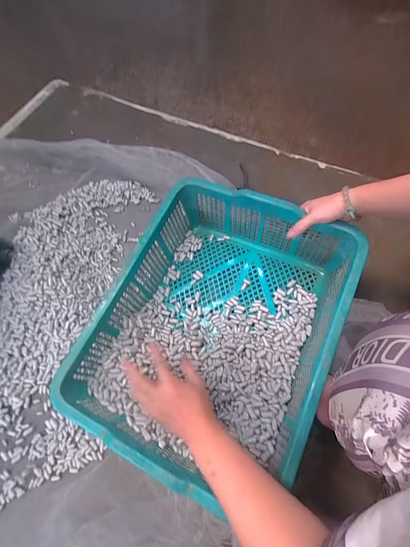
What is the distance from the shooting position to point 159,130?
0.847m

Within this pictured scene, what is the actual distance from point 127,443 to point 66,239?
486 millimetres

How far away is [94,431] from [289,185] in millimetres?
726

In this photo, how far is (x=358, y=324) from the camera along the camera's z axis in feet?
1.619

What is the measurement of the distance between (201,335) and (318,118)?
3.360 ft

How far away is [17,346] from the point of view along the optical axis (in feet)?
1.713

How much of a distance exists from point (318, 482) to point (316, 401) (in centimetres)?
19.1

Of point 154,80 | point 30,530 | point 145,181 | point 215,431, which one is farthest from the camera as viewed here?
point 154,80

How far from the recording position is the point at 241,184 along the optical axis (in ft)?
2.455

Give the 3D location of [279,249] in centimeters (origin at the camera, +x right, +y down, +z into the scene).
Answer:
(16.2, -5.0, 57.7)

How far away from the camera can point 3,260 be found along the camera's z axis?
24.66 inches

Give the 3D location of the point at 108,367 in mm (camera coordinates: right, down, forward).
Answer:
(-176, 172, 466)

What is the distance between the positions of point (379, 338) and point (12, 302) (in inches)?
25.53

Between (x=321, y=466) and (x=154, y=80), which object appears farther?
(x=154, y=80)

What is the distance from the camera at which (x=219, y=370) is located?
476 millimetres

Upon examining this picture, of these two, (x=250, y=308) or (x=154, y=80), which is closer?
(x=250, y=308)

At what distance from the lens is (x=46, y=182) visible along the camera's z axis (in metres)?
0.777

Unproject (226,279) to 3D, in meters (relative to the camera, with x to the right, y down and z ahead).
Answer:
(0.046, 0.015, 0.574)

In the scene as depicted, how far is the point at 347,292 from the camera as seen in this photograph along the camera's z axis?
412mm

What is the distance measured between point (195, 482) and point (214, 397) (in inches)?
5.47

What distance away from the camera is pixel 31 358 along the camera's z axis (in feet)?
1.698

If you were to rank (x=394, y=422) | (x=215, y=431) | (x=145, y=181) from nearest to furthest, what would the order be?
1. (x=394, y=422)
2. (x=215, y=431)
3. (x=145, y=181)

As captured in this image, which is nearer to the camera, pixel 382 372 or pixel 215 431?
pixel 382 372
